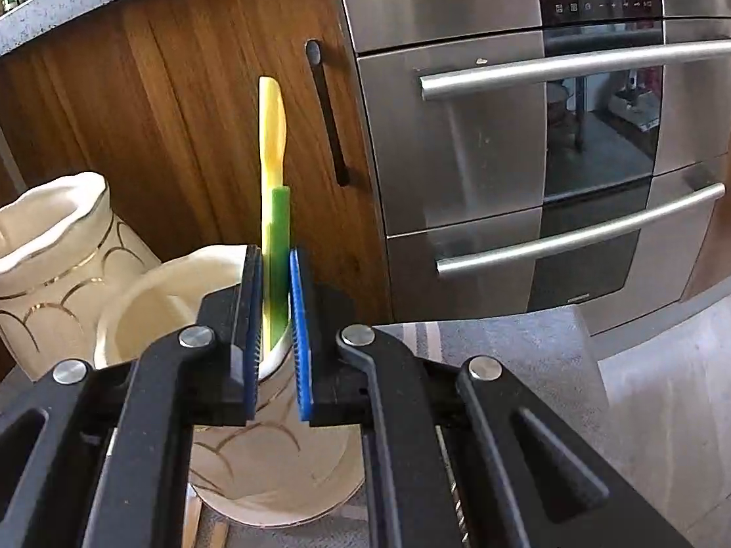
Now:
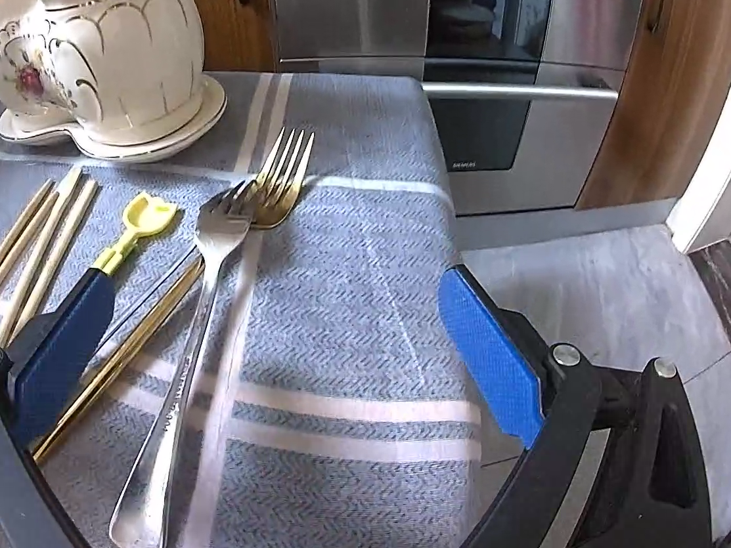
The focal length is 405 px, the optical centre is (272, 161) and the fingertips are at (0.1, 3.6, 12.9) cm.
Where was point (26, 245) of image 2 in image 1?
out of view
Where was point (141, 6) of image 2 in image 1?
[278, 422]
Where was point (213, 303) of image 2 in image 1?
out of view
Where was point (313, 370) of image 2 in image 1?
out of view
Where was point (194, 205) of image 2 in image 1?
out of view
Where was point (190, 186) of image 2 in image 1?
[347, 536]
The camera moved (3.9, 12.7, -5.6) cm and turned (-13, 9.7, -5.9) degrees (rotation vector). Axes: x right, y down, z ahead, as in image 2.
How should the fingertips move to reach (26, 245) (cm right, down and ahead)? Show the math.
Same point in image 1: out of view, so can't triangulate
Estimated depth: about 18.9 cm
Right of the camera: about -13.5 cm
Down from the camera: about 4.6 cm
Offset = (right, down, depth) - fingertips = (-13.5, 4.6, 18.9) - (0.1, 3.6, 12.9) = (-13.6, 1.0, 6.0) cm
Between the fingers? no
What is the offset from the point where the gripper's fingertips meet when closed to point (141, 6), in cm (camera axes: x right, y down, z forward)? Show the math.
Same point in image 1: (278, 422)
Lens distortion: too large to triangulate
Estimated depth: about 17.8 cm
Right of the camera: about -6.3 cm
Down from the camera: about -7.5 cm
Offset = (right, down, depth) - fingertips = (-6.3, -7.5, 17.8) - (0.1, 3.6, 12.9) = (-6.4, -11.1, 4.9) cm
Between the fingers? no
